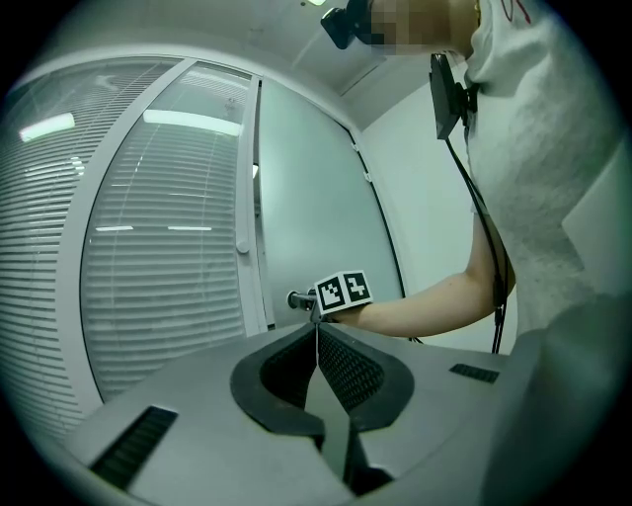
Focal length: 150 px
What's the depth of the short metal door handle in this frame? In mm, please. A rough figure will do. Use a full sentence.

The short metal door handle appears at a camera distance of 360 millimetres.

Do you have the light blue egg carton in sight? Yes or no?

no

